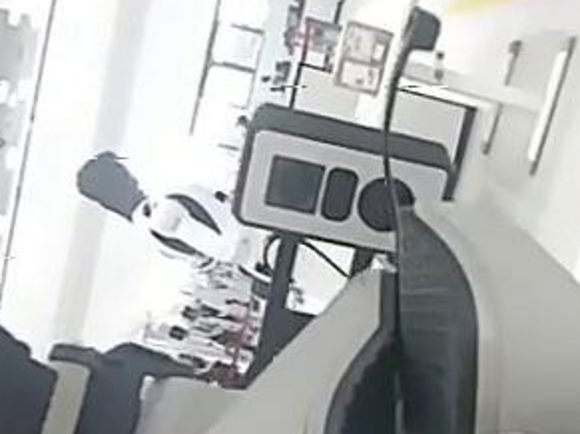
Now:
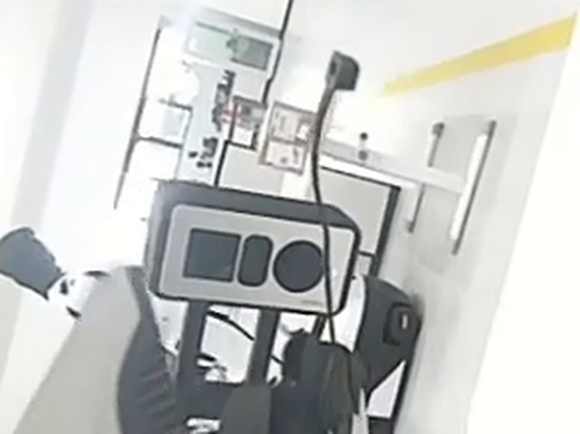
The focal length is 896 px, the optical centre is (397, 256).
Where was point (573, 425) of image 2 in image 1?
out of view
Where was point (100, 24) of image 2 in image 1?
out of view
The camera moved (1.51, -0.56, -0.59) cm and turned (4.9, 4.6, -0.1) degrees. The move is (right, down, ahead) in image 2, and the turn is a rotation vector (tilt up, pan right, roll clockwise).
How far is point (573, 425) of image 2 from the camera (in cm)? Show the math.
Same point in image 1: out of view, so can't triangulate
Depth ≈ 58.6 cm
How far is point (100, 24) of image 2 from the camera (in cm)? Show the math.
Same point in image 1: out of view, so can't triangulate
Depth ≈ 691.4 cm
